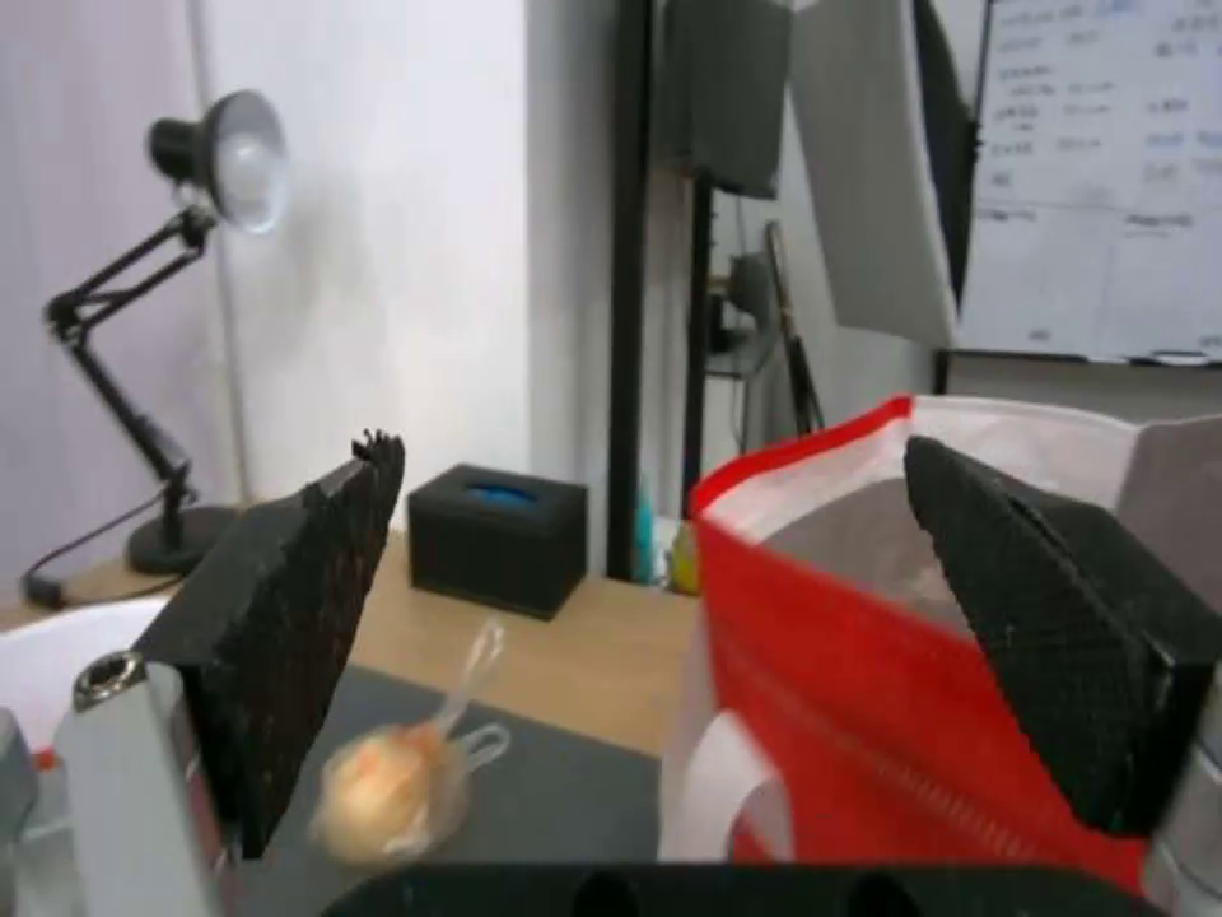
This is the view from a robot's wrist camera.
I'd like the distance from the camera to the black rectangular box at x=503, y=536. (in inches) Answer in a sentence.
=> Measured from the camera, the black rectangular box at x=503, y=536 is 28.9 inches away.
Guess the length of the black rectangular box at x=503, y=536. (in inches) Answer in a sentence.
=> The span of the black rectangular box at x=503, y=536 along its longest direction is 9.0 inches.
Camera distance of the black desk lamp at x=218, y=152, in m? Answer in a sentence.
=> Measured from the camera, the black desk lamp at x=218, y=152 is 0.695 metres away.
